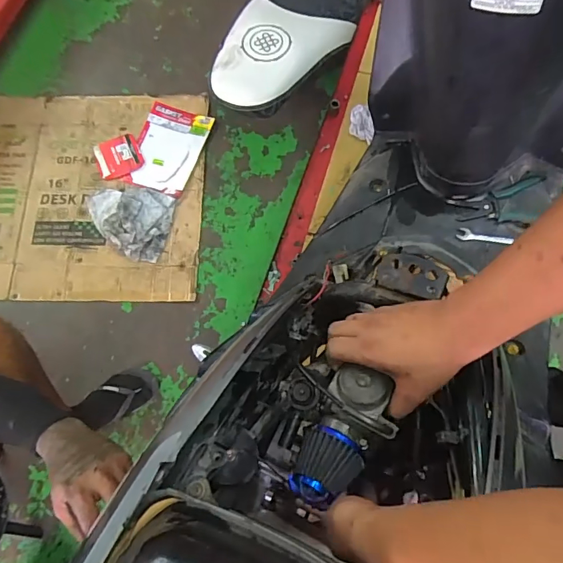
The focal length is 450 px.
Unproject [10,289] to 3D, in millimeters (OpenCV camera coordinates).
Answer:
(-725, 22, 1203)

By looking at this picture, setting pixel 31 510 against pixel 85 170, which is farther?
pixel 85 170

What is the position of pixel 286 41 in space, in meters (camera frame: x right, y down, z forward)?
(0.013, -0.563, 1.055)

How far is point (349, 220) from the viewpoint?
827 millimetres

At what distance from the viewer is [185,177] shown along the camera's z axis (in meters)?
1.277

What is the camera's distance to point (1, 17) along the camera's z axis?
1346 millimetres

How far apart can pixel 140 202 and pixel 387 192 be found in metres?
0.704

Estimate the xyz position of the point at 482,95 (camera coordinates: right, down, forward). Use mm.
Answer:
(290, -269, 650)

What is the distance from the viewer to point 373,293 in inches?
20.12

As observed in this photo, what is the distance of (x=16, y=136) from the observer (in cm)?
133.8

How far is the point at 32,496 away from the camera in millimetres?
1050

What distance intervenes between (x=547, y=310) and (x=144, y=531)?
1.172 ft

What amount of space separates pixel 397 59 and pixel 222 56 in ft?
1.557

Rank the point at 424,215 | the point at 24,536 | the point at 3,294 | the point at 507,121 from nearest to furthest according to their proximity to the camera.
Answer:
1. the point at 507,121
2. the point at 424,215
3. the point at 24,536
4. the point at 3,294

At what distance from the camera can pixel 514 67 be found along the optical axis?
1.997 feet

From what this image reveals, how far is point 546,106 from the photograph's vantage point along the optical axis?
26.51 inches

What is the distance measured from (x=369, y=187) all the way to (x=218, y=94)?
0.418m

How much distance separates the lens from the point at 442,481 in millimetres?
506

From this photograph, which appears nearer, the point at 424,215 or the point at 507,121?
the point at 507,121

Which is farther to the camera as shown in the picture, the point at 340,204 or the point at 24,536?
the point at 24,536

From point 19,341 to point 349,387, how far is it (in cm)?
65.4

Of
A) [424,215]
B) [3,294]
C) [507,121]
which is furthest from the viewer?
[3,294]

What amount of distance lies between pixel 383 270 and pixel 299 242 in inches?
22.12
